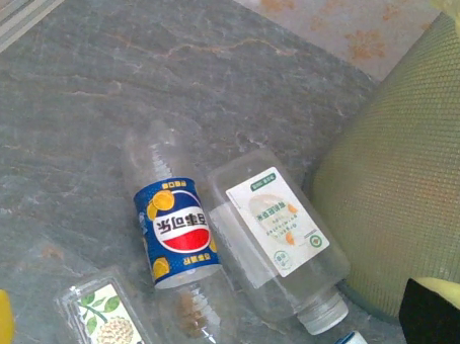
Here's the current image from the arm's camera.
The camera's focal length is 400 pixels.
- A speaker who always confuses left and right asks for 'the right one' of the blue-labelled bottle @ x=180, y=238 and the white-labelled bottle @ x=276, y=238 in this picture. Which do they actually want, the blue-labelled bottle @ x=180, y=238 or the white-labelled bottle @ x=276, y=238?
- the blue-labelled bottle
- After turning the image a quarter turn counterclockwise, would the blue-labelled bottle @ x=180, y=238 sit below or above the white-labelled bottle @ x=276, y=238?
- below
